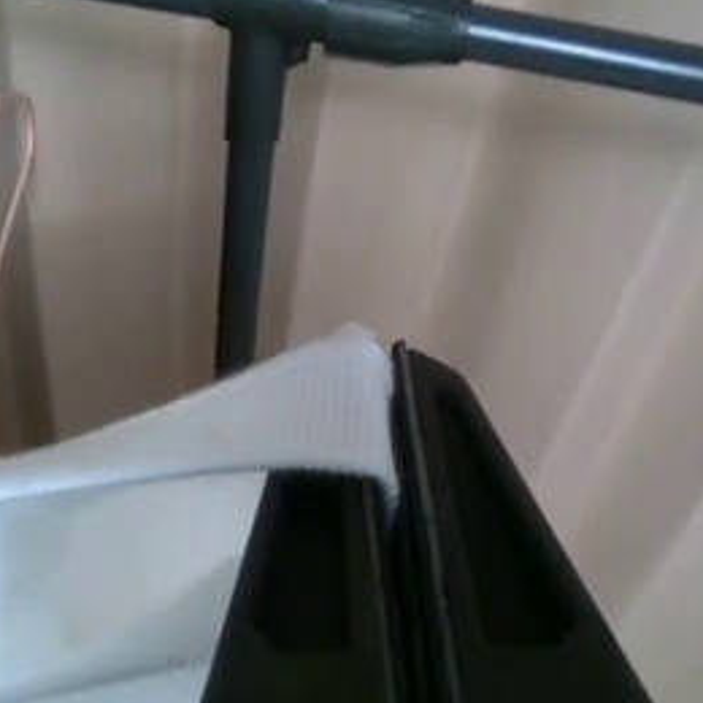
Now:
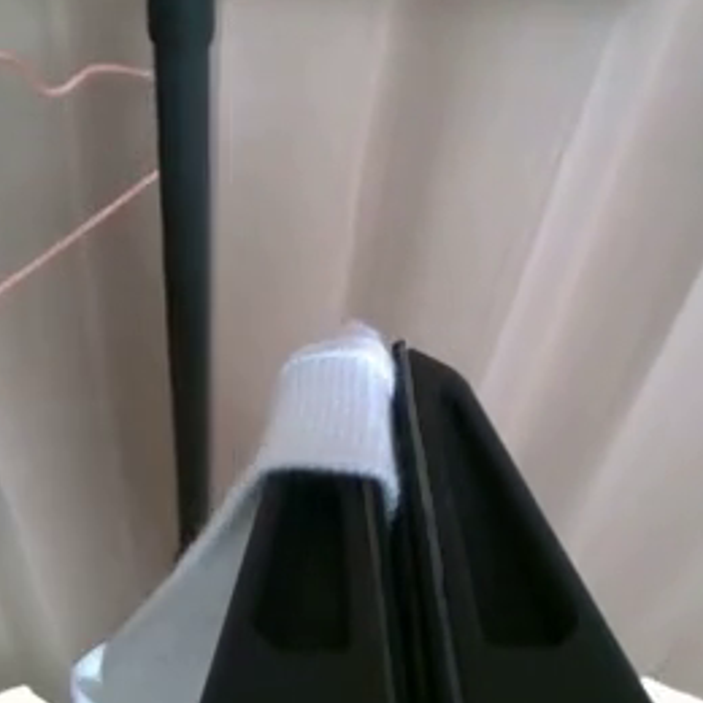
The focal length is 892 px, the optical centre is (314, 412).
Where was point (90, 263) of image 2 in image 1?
[183, 317]
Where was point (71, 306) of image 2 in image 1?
[160, 353]
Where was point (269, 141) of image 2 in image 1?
[354, 231]
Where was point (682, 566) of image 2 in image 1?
out of view
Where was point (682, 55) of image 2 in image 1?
out of view
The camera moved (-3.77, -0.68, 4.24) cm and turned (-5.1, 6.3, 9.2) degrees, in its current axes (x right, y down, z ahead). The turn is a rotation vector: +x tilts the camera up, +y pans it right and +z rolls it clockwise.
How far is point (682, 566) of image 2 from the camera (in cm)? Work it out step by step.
Same point in image 1: out of view, so can't triangulate
Depth by eye ≈ 109.1 cm
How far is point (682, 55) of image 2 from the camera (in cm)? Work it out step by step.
Same point in image 1: out of view, so can't triangulate
Depth by eye ≈ 59.7 cm
